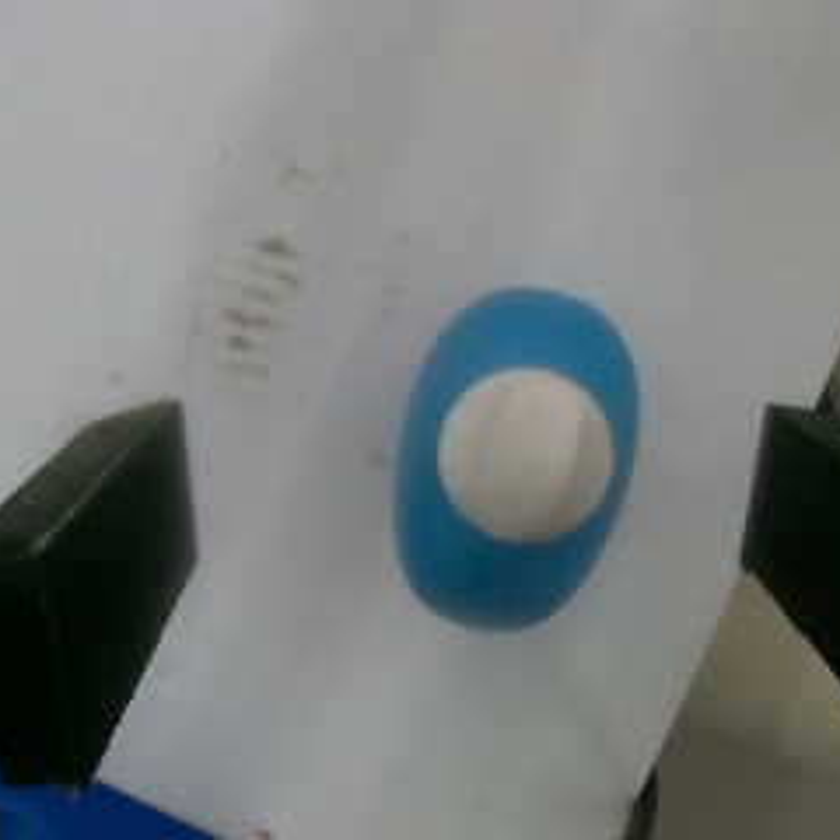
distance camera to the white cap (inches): 5
